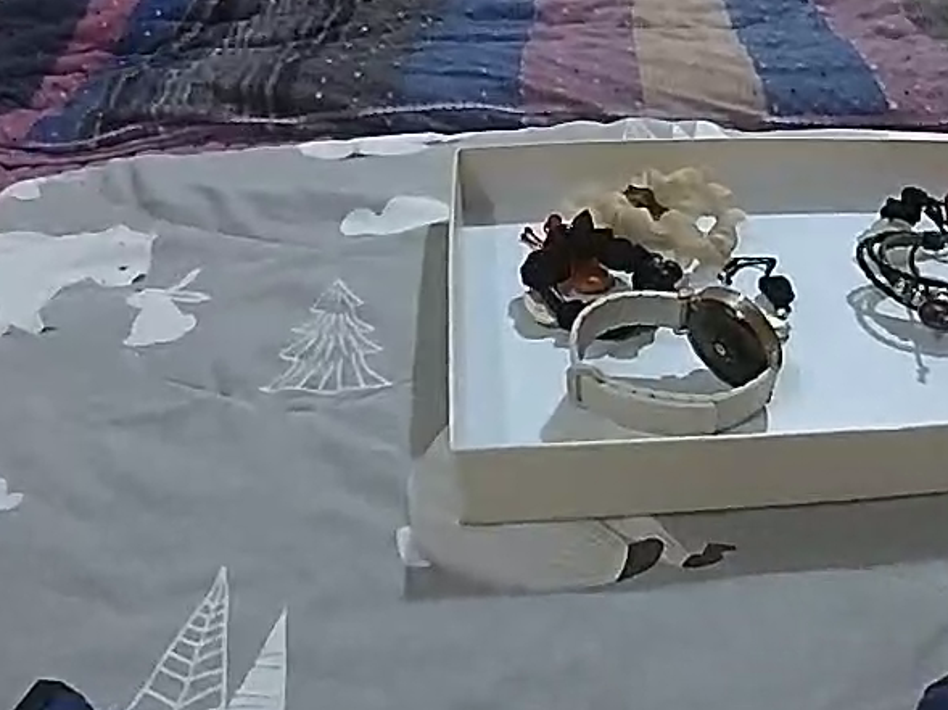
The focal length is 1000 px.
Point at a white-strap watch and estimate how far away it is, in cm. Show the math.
Location: (736, 334)
Endpoints: (566, 389), (787, 330)
Apparent span = sqrt((787 - 566)^2 + (389 - 330)^2) = 229 px
True span ≈ 8.5 cm
Distance = focal length * true span / apparent span = 1000 * 8.5 / 229 = 37.1 cm
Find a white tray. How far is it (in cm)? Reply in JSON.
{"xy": [869, 398], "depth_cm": 37.3}
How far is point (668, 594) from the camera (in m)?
0.304
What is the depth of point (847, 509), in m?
0.328
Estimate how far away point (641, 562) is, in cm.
31.5
